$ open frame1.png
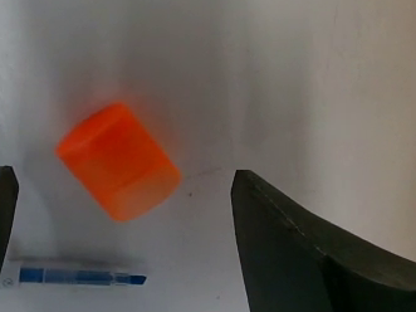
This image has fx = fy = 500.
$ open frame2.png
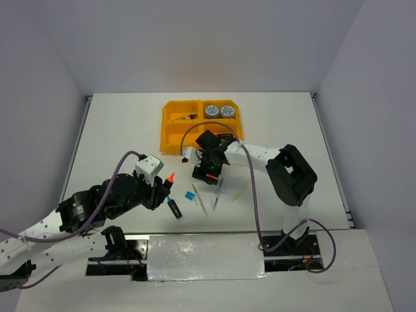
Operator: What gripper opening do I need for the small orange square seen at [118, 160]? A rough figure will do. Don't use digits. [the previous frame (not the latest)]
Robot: four centimetres
